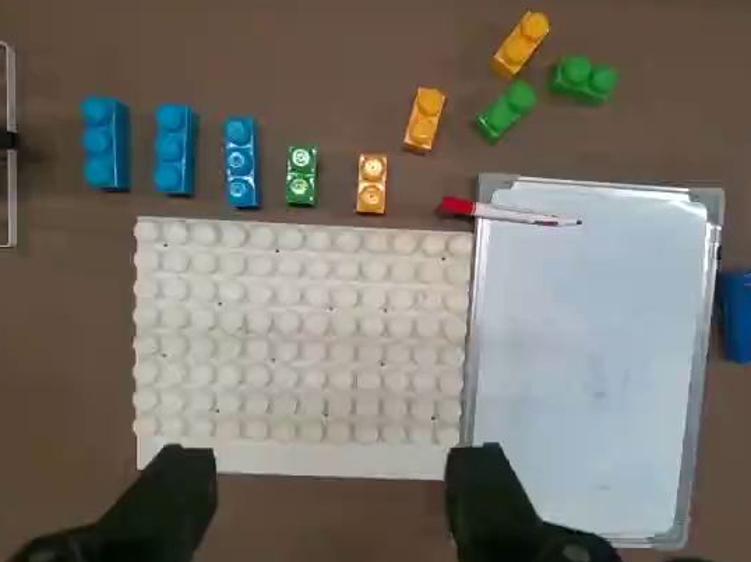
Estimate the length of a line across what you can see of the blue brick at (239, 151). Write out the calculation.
Actual span ≈ 9.3 cm
Edges: (238, 117), (243, 206)
Apparent span = √((243 - 238)² + (206 - 117)²) = 89 px
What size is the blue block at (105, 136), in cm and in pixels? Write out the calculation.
Actual span ≈ 9.4 cm
Edges: (104, 97), (108, 188)
Apparent span = √((108 - 104)² + (188 - 97)²) = 91 px
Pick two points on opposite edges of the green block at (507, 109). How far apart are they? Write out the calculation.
Actual span ≈ 6.8 cm
Edges: (483, 133), (531, 87)
Apparent span = √((531 - 483)² + (133 - 87)²) = 66 px
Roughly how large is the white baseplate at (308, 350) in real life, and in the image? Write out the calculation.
Actual span ≈ 36.9 cm
Edges: (134, 341), (462, 358)
Apparent span = √((462 - 134)² + (358 - 341)²) = 328 px
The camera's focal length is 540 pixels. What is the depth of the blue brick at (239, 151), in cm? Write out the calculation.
Distance = focal length × actual span / apparent span = 540 × 9.3 / 89 = 56.4 cm
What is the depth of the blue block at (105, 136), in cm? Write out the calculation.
Distance = focal length × actual span / apparent span = 540 × 9.4 / 91 = 55.8 cm
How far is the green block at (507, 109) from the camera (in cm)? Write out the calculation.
Distance = focal length × actual span / apparent span = 540 × 6.8 / 66 = 55.6 cm
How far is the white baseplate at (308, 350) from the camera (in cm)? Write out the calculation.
Distance = focal length × actual span / apparent span = 540 × 36.9 / 328 = 60.8 cm
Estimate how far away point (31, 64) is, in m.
0.605
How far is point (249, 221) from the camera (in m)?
0.629
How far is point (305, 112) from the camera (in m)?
0.621
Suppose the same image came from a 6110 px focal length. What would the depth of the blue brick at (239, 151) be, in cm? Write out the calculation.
Distance = focal length × actual span / apparent span = 6110 × 9.3 / 89 = 638.5 cm
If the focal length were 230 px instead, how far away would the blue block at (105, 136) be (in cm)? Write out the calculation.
Distance = focal length × actual span / apparent span = 230 × 9.4 / 91 = 23.8 cm
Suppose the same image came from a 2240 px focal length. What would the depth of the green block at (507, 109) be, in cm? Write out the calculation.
Distance = focal length × actual span / apparent span = 2240 × 6.8 / 66 = 230.8 cm
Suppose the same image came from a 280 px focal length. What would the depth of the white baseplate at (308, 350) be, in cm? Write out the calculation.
Distance = focal length × actual span / apparent span = 280 × 36.9 / 328 = 31.5 cm
